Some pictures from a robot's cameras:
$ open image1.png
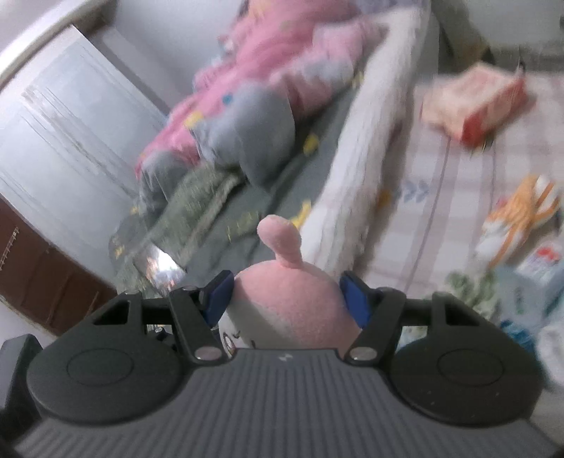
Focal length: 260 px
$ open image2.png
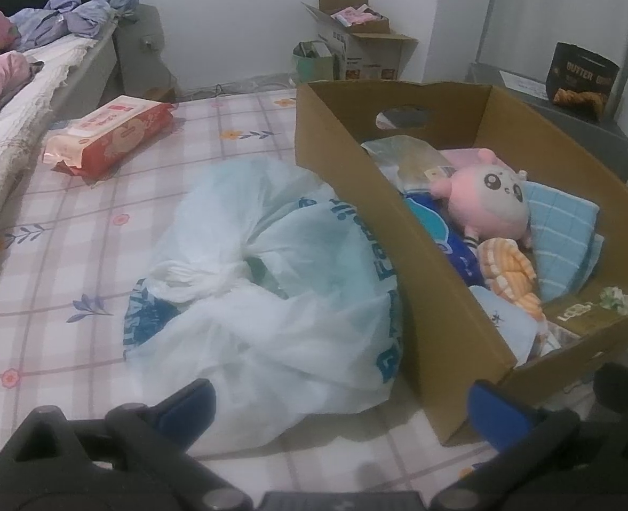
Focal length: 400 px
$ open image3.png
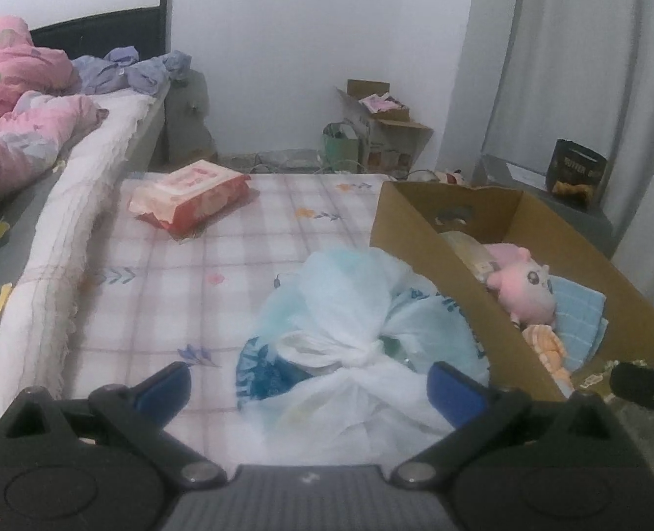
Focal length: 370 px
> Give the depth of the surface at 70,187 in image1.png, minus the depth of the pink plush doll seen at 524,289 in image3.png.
1.76 m
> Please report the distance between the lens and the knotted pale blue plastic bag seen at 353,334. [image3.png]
About 0.28 m
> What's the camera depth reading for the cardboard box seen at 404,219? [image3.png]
About 0.43 m
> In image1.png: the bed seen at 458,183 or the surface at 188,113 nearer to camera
The bed seen at 458,183
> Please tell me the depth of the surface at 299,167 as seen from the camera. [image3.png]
About 1.94 m
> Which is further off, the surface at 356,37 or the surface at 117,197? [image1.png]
The surface at 117,197
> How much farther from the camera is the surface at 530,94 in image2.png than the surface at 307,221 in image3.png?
0.44 m
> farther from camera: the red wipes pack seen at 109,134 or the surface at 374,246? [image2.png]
The red wipes pack seen at 109,134
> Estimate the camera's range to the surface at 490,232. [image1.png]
About 0.22 m
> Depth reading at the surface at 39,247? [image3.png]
About 0.36 m
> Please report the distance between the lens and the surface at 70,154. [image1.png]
About 2.12 m
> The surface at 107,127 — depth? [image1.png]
About 2.40 m
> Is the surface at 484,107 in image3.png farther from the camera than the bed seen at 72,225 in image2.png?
Yes
